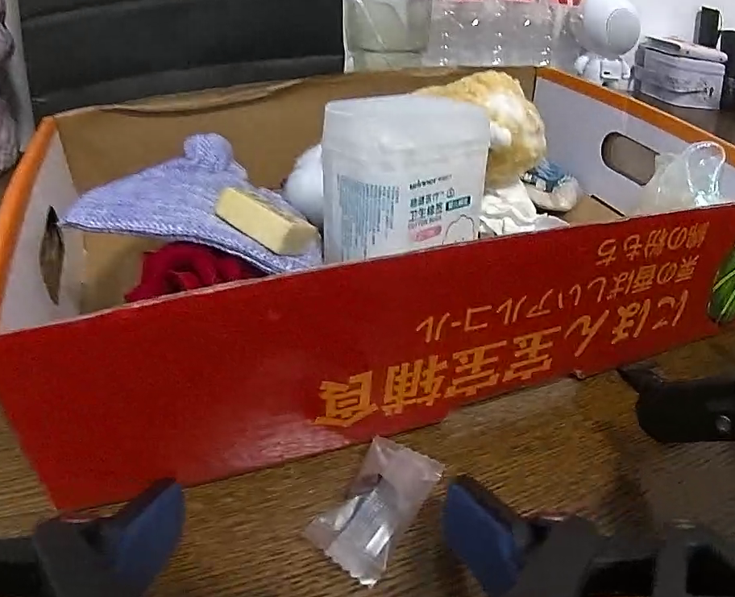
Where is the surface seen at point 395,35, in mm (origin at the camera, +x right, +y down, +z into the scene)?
(32, -265, 566)

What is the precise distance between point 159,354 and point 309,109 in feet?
0.827

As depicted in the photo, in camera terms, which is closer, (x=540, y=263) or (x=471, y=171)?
(x=540, y=263)

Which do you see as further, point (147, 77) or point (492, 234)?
point (147, 77)

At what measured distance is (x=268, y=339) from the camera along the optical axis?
153mm

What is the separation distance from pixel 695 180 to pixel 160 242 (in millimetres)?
274

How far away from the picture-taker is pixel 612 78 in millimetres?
649

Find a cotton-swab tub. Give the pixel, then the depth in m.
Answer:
(400,180), 0.208 m

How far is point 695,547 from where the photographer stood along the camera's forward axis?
81mm

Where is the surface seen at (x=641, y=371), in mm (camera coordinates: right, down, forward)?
(109, 27, 221)

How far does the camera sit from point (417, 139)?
21.0cm

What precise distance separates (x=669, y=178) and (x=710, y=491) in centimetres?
14.7

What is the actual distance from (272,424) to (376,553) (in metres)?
0.048

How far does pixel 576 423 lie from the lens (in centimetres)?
20.4

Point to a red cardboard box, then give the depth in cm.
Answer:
[238, 365], 15.4 cm

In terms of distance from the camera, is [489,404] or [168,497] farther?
[489,404]

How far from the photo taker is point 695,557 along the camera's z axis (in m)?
0.081

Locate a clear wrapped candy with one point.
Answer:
[371,518]

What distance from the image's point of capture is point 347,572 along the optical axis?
0.502ft

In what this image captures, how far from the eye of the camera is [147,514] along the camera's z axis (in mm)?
111
